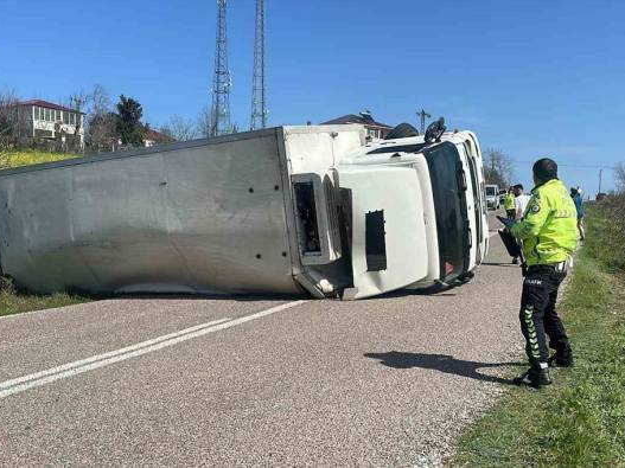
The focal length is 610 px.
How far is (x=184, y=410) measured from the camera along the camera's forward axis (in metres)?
4.12

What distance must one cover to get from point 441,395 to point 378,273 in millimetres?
3522

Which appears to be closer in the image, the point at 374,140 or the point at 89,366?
the point at 89,366

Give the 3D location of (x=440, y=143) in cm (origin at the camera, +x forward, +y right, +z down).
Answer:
(841, 179, -126)

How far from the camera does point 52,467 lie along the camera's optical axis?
10.9 feet

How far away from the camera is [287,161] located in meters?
7.66

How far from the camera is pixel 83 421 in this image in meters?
3.99

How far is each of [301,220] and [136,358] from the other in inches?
117

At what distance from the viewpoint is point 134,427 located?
3859 mm

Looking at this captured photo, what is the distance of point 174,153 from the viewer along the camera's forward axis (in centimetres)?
826

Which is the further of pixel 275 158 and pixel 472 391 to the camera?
pixel 275 158

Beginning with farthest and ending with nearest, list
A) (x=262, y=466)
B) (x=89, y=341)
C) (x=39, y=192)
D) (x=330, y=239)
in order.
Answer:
1. (x=39, y=192)
2. (x=330, y=239)
3. (x=89, y=341)
4. (x=262, y=466)

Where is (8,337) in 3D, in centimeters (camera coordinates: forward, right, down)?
(669, -330, 112)

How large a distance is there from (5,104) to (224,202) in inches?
657

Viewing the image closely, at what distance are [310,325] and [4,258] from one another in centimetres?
587

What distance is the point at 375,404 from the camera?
4.15 meters

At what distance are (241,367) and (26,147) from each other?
2367 cm

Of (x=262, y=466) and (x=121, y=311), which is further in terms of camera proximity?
(x=121, y=311)

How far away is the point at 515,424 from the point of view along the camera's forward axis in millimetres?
3755

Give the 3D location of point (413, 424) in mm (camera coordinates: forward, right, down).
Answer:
(3787, 633, 1198)

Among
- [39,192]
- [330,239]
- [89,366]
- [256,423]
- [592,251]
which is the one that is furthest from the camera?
[592,251]

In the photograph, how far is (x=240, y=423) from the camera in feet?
12.7

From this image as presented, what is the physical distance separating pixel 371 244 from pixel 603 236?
16417 millimetres
